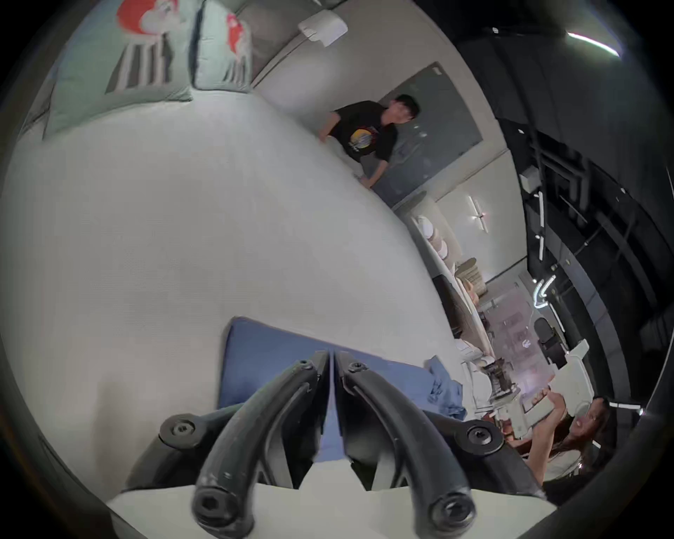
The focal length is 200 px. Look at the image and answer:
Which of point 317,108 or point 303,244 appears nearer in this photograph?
point 303,244

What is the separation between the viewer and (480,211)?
316.5 cm

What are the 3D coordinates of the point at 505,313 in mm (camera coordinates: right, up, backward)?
(5837, -1531, -5221)

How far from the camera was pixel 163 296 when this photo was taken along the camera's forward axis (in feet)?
0.444

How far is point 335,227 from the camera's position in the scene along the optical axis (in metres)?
0.480

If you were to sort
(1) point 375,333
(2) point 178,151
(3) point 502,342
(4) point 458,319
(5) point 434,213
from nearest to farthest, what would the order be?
(2) point 178,151 → (1) point 375,333 → (4) point 458,319 → (5) point 434,213 → (3) point 502,342

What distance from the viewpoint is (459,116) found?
1.971m

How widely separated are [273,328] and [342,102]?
2.732 meters

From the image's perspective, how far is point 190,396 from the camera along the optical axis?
110 millimetres

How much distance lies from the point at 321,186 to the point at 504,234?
5.013 metres

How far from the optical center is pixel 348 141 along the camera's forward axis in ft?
4.338

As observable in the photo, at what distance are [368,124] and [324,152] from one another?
2.081ft

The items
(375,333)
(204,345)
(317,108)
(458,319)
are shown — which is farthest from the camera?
(317,108)

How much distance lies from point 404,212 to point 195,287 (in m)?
3.243

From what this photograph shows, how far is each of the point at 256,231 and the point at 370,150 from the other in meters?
1.482

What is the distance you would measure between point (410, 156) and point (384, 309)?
9.440 feet

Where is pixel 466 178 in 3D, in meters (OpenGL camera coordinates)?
(2.185, 1.542, -2.721)

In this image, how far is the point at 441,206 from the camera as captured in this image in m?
3.105

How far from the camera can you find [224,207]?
0.247 meters

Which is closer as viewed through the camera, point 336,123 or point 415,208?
point 336,123

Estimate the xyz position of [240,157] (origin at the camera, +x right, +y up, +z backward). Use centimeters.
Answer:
(-20.0, 23.3, -34.1)

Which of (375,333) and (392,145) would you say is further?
(392,145)

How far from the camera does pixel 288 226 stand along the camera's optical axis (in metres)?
0.341
